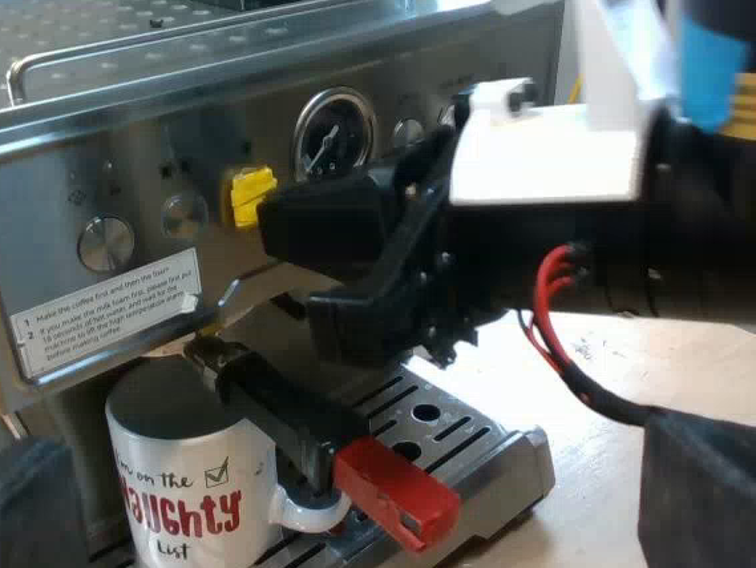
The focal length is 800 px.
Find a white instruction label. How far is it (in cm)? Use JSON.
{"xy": [105, 315], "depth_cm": 28.3}
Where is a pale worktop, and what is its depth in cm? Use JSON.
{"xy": [570, 526], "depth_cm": 52.3}
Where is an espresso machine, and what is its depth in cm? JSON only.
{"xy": [39, 180], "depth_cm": 24.8}
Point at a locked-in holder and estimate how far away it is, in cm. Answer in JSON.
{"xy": [284, 406], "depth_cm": 31.6}
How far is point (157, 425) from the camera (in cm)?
38.5
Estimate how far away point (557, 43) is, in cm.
40.6
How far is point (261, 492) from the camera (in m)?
0.416
